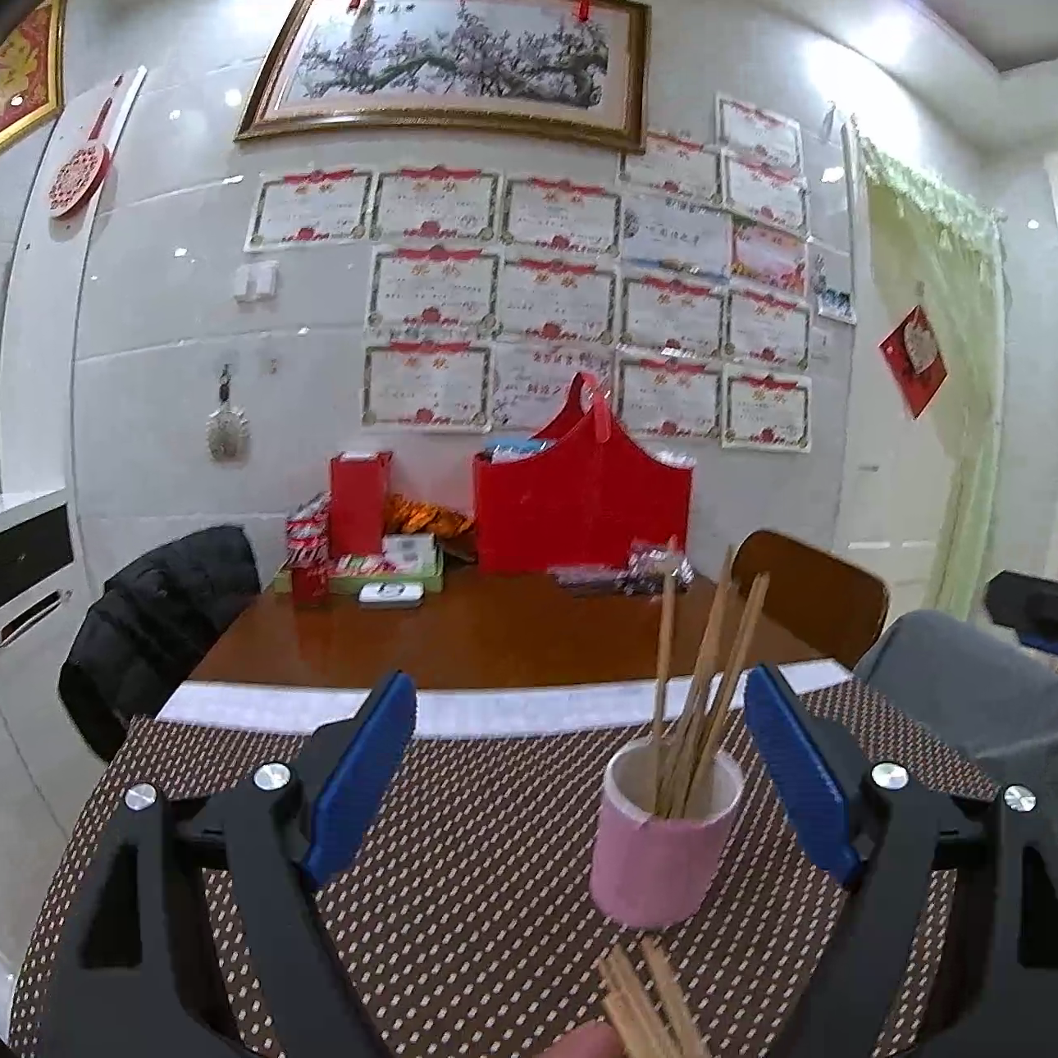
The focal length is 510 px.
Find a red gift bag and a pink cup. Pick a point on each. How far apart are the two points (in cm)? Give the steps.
Red gift bag: pixel (575, 504), depth ≈ 91.8 cm
Pink cup: pixel (653, 871), depth ≈ 23.7 cm
Gap in the image plane ≈ 25.4 cm
Depth gap = 91.8 - 23.7 = 68.1 cm
Total distance = √(gap in the image plane² + depth gap²) = √(25.4² + 68.1²) = 72.7 cm
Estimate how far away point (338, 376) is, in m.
0.93
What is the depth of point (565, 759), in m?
0.43
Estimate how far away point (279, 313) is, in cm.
85.4
